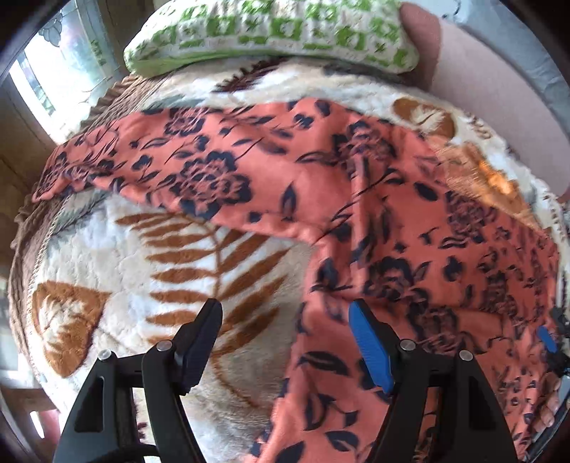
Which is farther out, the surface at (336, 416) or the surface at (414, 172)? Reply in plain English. Measured from the camera, the farther of the surface at (336, 416) and the surface at (414, 172) is the surface at (414, 172).
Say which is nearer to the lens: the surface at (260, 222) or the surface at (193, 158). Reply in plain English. In this photo, of the surface at (260, 222) and the surface at (193, 158), the one closer to the camera is the surface at (260, 222).
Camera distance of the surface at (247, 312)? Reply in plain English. Along the camera's viewing axis, the surface at (247, 312) is 133mm out.
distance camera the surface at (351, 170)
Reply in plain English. The camera sees the surface at (351, 170) at a depth of 169mm.
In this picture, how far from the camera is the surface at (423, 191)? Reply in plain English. From where the picture was taken, the surface at (423, 191) is about 172mm away.
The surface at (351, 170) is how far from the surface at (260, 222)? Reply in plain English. The direct distance between the surface at (260, 222) and the surface at (351, 170) works out to 88mm.
